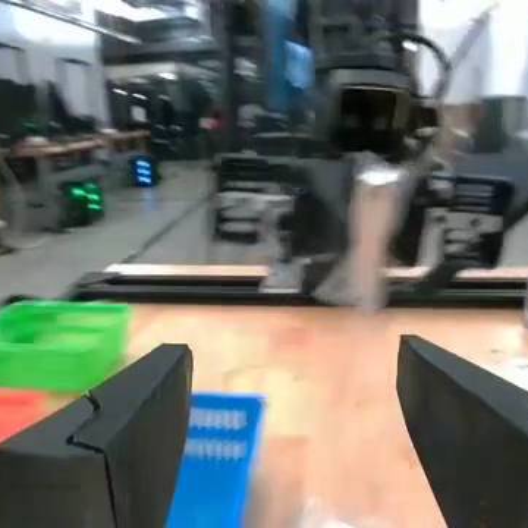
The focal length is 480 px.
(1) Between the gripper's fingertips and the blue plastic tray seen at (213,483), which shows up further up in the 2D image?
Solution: The gripper's fingertips.
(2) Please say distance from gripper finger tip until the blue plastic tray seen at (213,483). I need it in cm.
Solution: 28.3cm.
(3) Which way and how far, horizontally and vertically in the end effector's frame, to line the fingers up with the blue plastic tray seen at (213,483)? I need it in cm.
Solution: Left by 3.7cm; down by 21.5cm.
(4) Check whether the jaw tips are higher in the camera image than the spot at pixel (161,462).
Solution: Yes.
